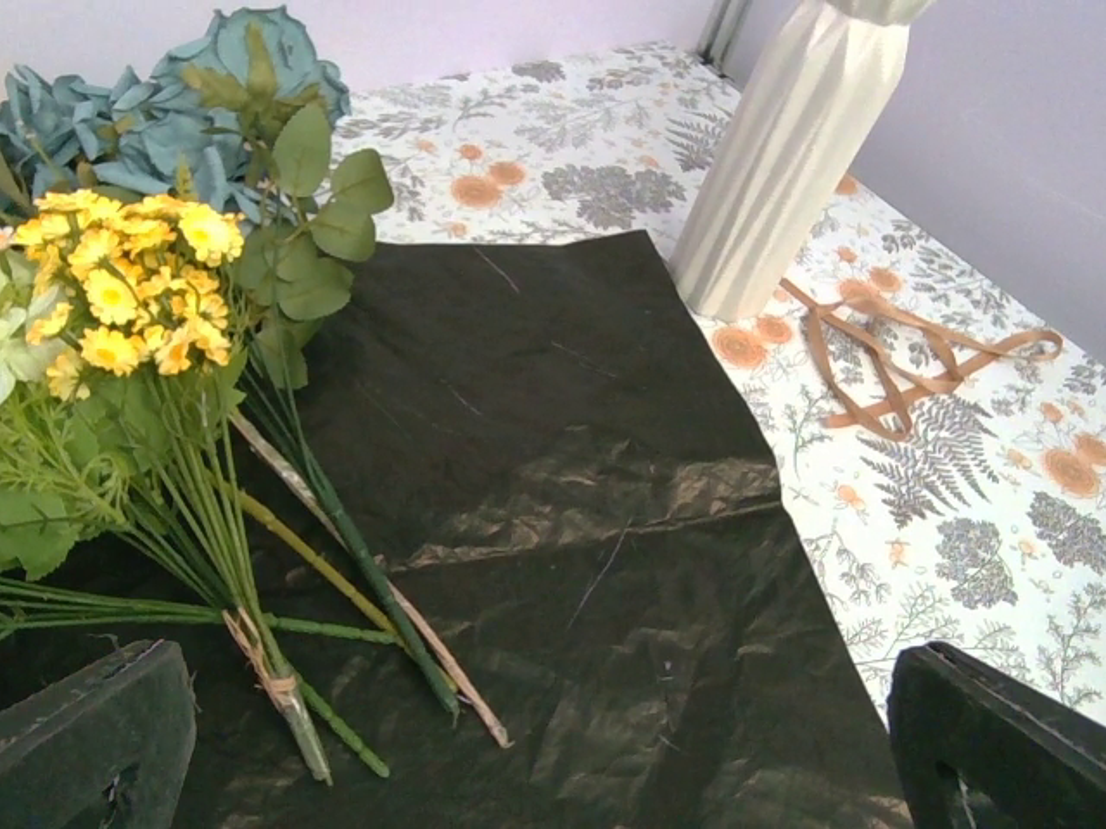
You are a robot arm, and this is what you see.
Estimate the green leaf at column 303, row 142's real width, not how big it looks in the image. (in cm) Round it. 3cm or so.
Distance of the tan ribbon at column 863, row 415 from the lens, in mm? Close to 521mm.
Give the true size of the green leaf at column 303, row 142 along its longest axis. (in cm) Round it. It comes to about 4cm.
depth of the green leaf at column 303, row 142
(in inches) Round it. About 16in from the camera.
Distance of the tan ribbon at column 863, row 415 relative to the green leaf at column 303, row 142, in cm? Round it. That's roughly 40cm.
